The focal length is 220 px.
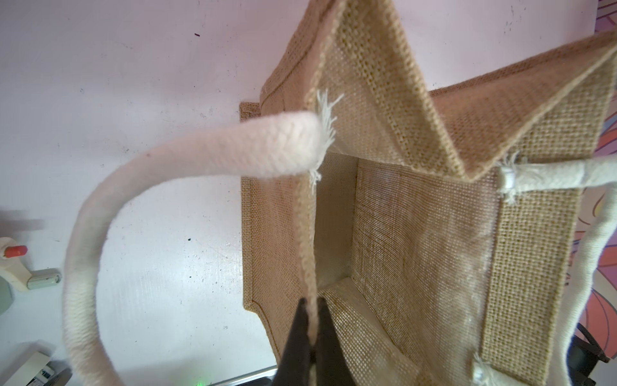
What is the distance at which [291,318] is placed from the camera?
4.24 inches

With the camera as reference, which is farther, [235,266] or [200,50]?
[235,266]

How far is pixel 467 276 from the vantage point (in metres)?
0.130

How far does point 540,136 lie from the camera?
0.098m

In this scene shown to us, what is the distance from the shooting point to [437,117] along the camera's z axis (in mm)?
67

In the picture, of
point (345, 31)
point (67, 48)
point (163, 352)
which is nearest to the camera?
point (345, 31)

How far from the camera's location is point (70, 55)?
20.4 centimetres

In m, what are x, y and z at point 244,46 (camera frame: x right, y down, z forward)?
(-0.074, -0.159, 0.253)

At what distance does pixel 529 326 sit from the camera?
112 mm

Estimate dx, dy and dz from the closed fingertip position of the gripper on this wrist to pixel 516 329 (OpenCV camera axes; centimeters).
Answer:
(11.2, 1.9, 2.0)

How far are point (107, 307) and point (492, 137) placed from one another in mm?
360

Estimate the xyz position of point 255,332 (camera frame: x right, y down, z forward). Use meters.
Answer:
(-0.073, 0.185, 0.301)

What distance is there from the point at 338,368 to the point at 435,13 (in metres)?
0.451

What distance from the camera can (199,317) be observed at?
0.897ft

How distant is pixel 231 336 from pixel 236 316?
0.028m

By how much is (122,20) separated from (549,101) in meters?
0.329

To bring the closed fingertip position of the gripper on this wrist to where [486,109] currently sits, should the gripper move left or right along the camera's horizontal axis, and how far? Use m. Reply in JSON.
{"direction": "right", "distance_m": 0.072}

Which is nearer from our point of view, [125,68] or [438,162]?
[438,162]

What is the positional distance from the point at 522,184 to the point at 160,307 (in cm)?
34.7

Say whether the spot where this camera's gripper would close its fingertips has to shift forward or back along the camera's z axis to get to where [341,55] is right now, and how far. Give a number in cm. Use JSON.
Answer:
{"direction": "back", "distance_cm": 2.4}

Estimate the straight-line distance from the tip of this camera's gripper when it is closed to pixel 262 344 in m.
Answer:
0.270

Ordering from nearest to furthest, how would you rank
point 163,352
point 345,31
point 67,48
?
point 345,31, point 67,48, point 163,352

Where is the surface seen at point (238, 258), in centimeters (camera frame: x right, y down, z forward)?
(-9.0, 8.2, 28.1)

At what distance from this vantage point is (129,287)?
9.61 inches

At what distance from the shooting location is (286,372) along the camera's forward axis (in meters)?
0.060

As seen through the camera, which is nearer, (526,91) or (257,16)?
(526,91)

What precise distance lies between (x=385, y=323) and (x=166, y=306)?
0.821 ft
